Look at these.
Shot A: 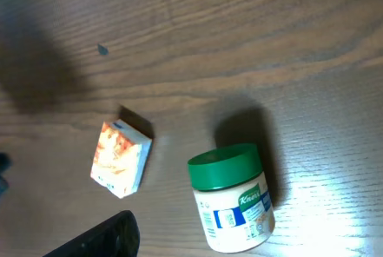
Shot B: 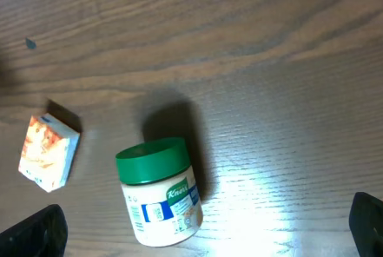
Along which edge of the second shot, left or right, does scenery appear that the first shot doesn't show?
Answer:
right
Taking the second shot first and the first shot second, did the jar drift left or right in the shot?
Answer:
right
